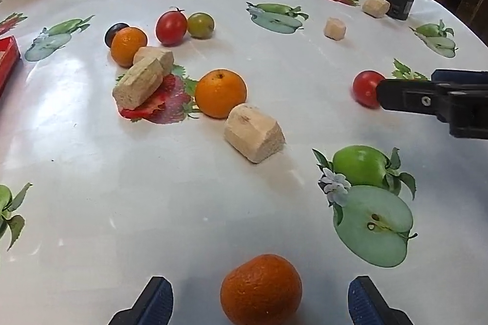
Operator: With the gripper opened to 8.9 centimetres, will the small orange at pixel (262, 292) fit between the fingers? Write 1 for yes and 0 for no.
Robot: 1
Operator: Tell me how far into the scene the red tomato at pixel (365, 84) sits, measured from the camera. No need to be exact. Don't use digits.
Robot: Twenty-two centimetres
